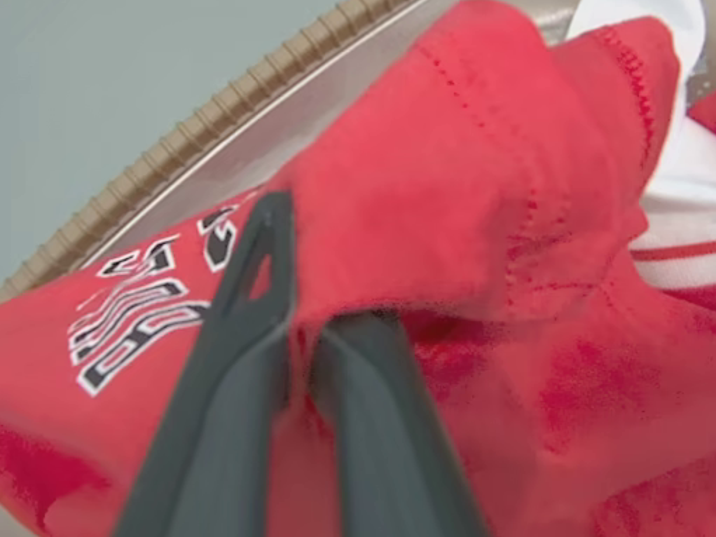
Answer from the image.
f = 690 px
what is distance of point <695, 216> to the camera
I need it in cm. From the lens, point <695, 216> is about 19.2 centimeters away.
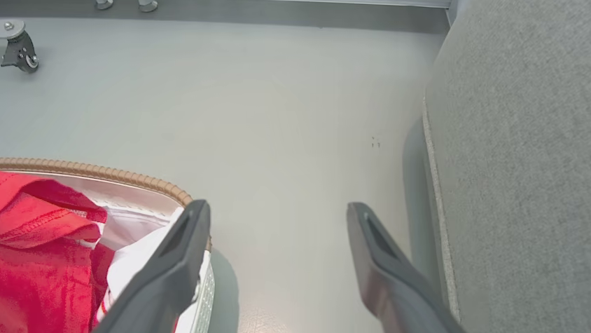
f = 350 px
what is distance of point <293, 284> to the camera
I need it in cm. From the lens, point <293, 284> is about 39.9 centimeters away.
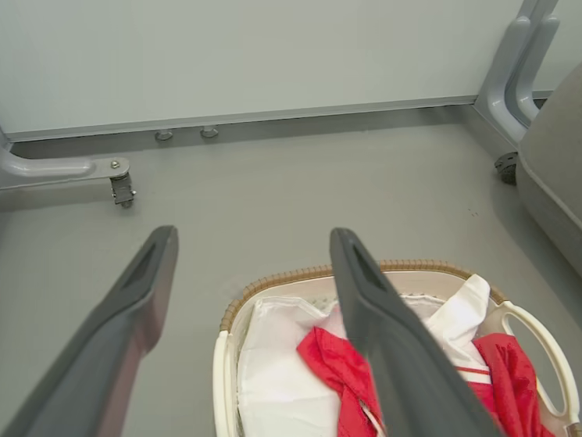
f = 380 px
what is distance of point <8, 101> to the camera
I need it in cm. From the lens, point <8, 101> is about 58.8 centimeters away.
